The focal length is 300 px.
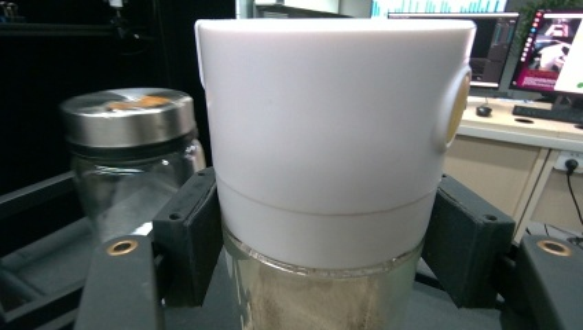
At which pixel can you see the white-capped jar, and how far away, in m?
(330, 138), 0.053 m

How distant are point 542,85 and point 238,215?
1956 mm

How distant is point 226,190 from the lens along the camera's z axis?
0.071 m

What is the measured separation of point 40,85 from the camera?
1019mm

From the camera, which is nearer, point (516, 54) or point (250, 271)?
point (250, 271)

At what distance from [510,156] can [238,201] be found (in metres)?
1.584

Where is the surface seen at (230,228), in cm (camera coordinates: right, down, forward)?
(-1.5, 1.6, 7.6)

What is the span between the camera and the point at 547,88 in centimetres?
148.3

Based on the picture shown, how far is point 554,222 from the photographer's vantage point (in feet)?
4.273

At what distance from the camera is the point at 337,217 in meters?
0.061

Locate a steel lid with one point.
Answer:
(131, 125)

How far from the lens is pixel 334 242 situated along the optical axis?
0.209 ft

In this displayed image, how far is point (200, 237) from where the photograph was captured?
7.5 centimetres

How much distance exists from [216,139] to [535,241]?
0.075 meters

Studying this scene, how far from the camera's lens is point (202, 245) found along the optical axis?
0.077 meters

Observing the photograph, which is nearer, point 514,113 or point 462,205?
point 462,205

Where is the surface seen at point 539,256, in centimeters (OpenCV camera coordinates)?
(5.2, 1.9, 6.2)

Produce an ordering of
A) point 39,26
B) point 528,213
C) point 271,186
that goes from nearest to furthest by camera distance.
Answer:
point 271,186
point 39,26
point 528,213

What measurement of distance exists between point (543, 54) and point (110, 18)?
1975 millimetres
